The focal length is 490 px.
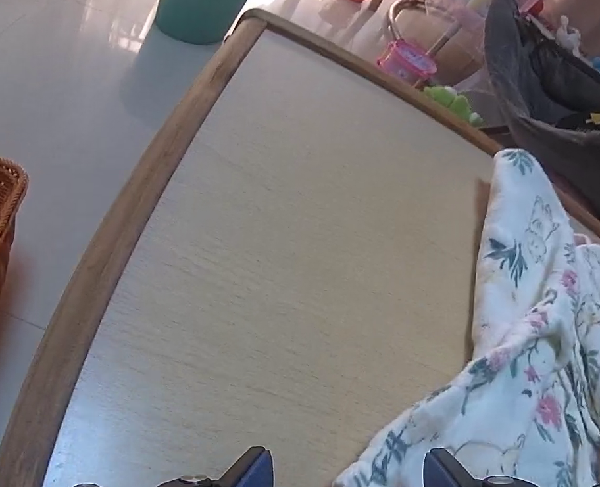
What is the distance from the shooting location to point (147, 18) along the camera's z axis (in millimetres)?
1147

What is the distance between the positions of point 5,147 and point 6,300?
1.012 ft

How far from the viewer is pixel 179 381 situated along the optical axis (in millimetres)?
168

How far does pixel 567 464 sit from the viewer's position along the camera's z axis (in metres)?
0.216

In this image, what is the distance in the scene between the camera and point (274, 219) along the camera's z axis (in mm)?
236

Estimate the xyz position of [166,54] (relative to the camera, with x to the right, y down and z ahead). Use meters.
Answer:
(-0.319, -0.458, 1.083)

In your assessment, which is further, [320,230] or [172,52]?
[172,52]

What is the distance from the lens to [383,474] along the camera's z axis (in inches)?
6.32

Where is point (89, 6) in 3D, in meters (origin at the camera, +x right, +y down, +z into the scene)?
(-0.547, -0.633, 1.089)

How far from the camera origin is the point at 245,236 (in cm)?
22.2

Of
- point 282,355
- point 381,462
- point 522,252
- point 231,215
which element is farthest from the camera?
point 522,252

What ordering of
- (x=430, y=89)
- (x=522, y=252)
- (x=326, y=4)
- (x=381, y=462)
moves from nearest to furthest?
1. (x=381, y=462)
2. (x=522, y=252)
3. (x=430, y=89)
4. (x=326, y=4)

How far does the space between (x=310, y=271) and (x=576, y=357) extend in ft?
0.609

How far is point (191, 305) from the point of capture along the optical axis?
18.9 centimetres

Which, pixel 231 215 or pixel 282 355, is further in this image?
pixel 231 215

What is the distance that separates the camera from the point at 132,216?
19.7 centimetres

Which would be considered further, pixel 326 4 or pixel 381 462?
pixel 326 4

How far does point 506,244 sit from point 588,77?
3.239 feet

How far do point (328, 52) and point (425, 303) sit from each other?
0.218 m

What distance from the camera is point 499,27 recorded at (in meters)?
0.895

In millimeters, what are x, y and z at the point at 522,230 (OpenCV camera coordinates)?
(141, -12, 292)

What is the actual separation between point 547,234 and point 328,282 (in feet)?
0.559

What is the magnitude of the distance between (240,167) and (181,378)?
0.385ft
